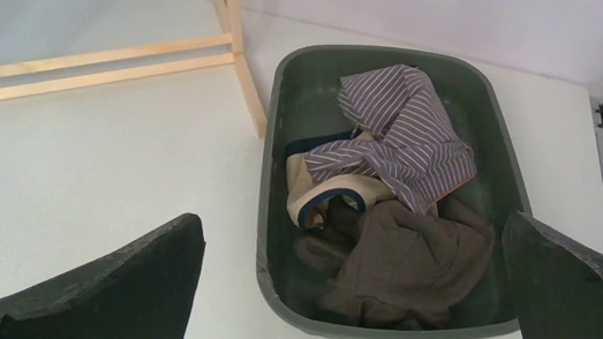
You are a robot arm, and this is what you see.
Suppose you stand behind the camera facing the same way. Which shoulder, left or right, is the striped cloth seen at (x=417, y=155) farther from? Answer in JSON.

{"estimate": "left"}

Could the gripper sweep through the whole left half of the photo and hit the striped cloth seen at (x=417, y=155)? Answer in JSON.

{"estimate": "no"}

